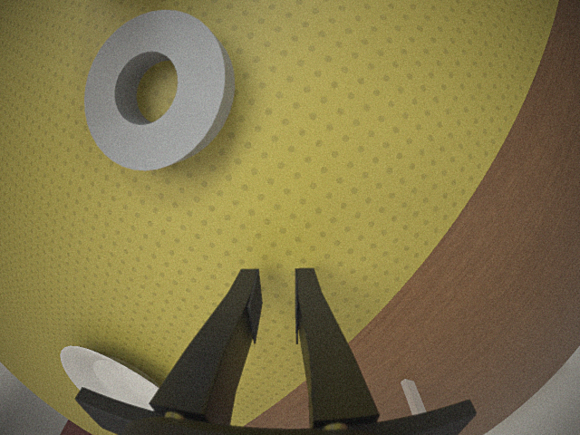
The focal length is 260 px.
**When you look at this photo, can you tell me which of the two, the plate near 108,376 or the spot at 267,315, is positioned farther away from the camera that took it?**
plate near 108,376

**Of the spot at 33,109 and the spot at 451,348, which sits deeper in the scene?**
spot at 451,348

**Camera distance of the spot at 470,182, in inches? Leave out the unit.**
4.7

**For this photo, is the spot at 537,342 or the spot at 223,160 closer to the camera?**
spot at 223,160

**The spot at 451,348 to the plate near 108,376, how far, in inches? Leave out the unit.**
66.8

**The spot at 345,177: less than 8.3 in from camera? Yes or no?**
Yes

